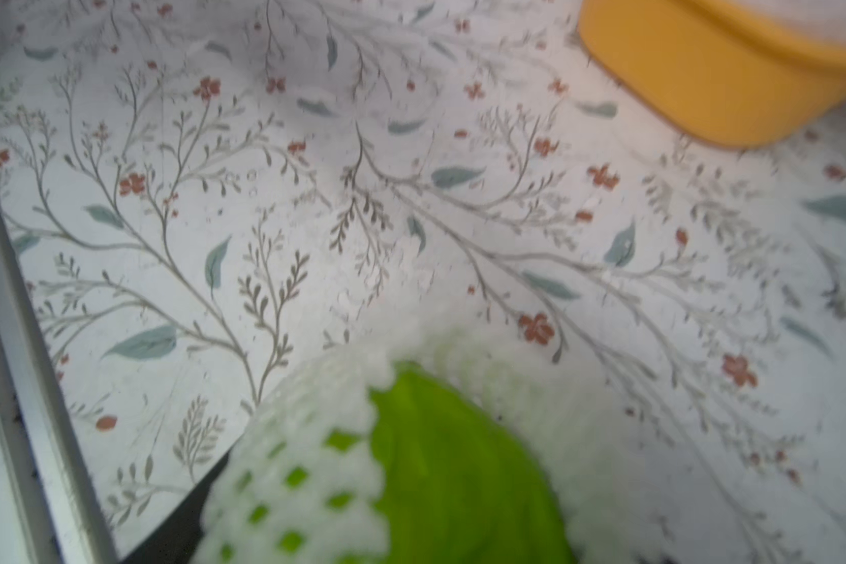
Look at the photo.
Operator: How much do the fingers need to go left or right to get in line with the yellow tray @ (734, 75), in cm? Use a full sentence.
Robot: The left/right displacement of the yellow tray @ (734, 75) relative to the tool tip is 16.3cm right.
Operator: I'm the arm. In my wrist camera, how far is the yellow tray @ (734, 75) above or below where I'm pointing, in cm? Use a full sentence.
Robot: In the wrist view, the vertical jog that puts the tool tip in line with the yellow tray @ (734, 75) is 8.6cm up.
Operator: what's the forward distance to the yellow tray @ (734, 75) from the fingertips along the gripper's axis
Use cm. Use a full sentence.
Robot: Depth-wise, along the approach, the yellow tray @ (734, 75) lies in front of the fingers by 12.3cm.
